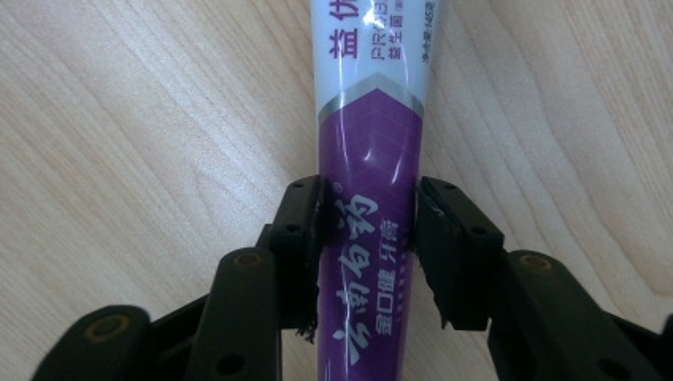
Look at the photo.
### The surface at 630,211 — depth? (Unit: millimeters) A rough figure will do.
129 mm

### What is the distance between the camera and the surface at 634,180? (Unit: millimeters) A rough figure will do.
126 mm

### Is the surface at 464,248 nearer to the camera than the surface at 208,248, or the other way round?
the surface at 464,248

### the depth at the surface at 178,338? (Unit: millimeters) A rough figure will do.
64 mm

### Does the surface at 642,132 lie beyond 70 mm of the camera? Reply YES or NO.
YES

### What is the Euclidean distance between the surface at 208,248 and the surface at 464,248? (Unit: millimeters) A rough figure will do.
92 mm

### I'd like the distance from the camera to the surface at 640,210. (Unit: millimeters) A rough figure will do.
129 mm

